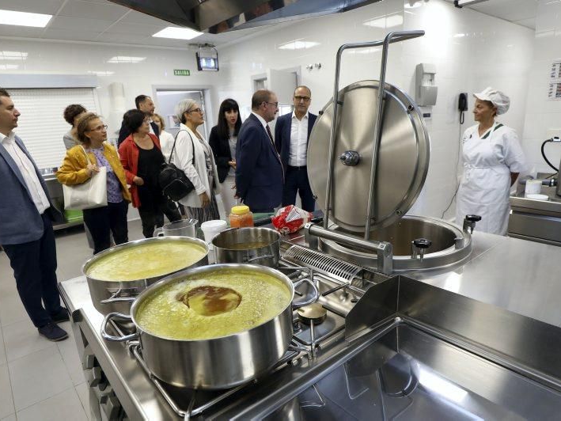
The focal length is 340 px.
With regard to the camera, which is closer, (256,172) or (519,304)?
(519,304)

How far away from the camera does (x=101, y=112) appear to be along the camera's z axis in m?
5.41

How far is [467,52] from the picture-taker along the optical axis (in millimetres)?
4168

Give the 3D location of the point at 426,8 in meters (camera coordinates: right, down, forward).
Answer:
(1.48, -2.07, 3.56)

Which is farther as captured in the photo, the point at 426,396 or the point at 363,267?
the point at 363,267

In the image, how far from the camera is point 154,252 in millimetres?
1184

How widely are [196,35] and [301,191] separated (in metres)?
3.48

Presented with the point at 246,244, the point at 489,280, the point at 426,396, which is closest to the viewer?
the point at 426,396

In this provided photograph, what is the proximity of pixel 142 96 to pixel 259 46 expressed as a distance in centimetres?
228

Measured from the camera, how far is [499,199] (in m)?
2.84

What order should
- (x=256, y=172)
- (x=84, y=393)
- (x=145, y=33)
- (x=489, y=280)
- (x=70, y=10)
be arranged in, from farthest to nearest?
1. (x=145, y=33)
2. (x=70, y=10)
3. (x=256, y=172)
4. (x=84, y=393)
5. (x=489, y=280)

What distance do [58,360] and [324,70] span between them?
13.3 ft

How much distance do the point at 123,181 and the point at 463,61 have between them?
13.2 feet

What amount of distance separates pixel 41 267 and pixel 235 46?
477cm

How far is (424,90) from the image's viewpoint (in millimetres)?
3575

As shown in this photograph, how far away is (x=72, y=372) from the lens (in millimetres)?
2094

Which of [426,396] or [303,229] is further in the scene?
[303,229]

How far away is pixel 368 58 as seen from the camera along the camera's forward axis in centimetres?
379

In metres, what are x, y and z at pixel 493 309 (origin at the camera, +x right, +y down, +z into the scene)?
(0.49, 0.23, 0.81)

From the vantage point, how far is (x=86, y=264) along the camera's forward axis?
1.05 m

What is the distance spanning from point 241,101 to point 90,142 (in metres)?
3.66

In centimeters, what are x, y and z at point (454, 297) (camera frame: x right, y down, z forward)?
(43, 22, 87)

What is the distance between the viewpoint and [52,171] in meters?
5.05
